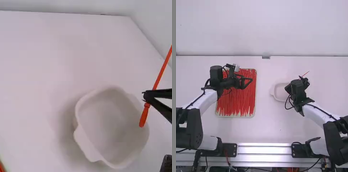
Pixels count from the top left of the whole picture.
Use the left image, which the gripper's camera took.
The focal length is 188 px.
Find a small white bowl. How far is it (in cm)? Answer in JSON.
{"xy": [108, 125], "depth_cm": 40.8}
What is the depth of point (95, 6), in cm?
67.8
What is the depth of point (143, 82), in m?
0.62
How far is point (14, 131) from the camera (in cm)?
28.5
